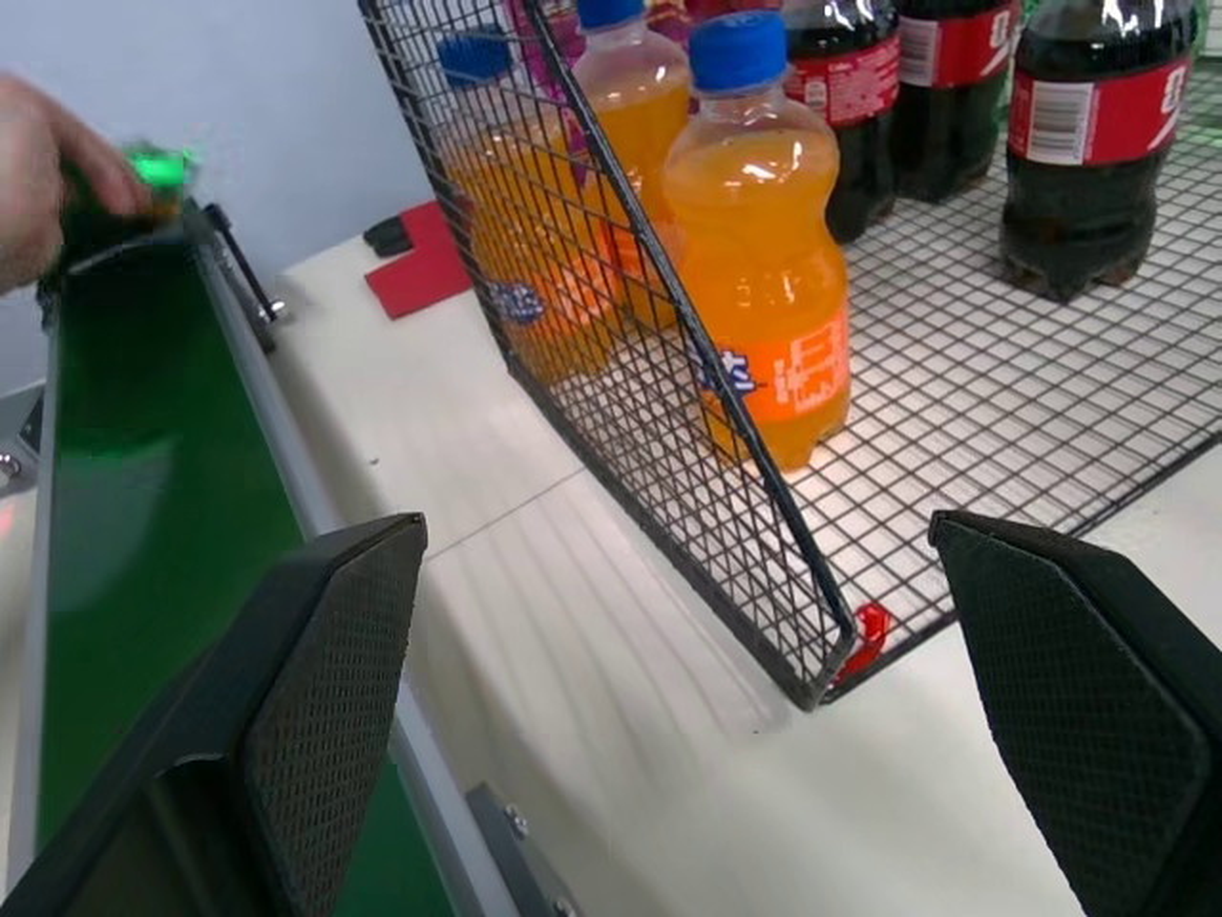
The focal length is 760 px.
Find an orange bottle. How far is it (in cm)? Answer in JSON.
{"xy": [753, 163], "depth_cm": 22.4}
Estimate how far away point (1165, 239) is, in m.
0.349
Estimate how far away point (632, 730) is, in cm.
23.6
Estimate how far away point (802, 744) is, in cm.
21.9
